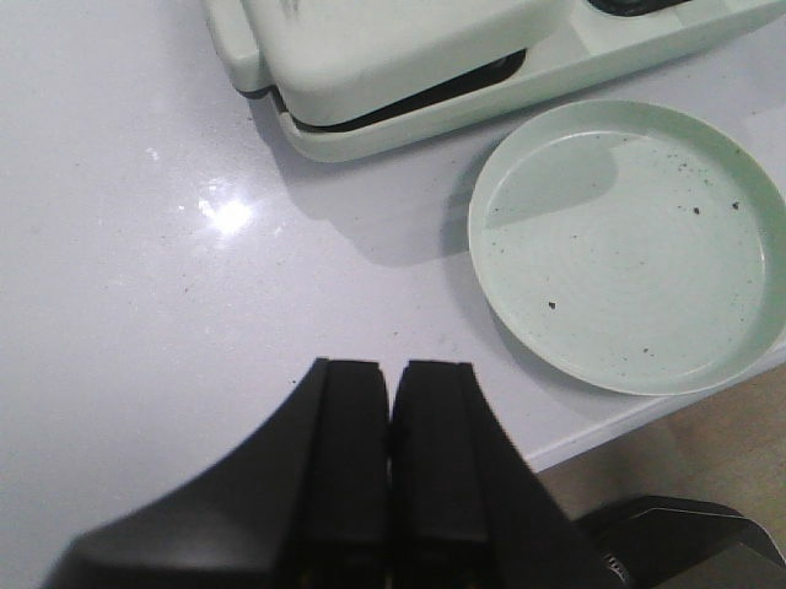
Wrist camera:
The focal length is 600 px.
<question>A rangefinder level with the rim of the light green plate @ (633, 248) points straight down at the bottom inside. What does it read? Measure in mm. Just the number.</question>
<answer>15</answer>
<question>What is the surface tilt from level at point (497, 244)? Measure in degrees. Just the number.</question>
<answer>1</answer>
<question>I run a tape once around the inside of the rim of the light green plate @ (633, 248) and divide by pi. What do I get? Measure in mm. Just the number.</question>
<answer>176</answer>
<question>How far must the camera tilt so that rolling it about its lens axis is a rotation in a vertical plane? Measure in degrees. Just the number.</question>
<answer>70</answer>
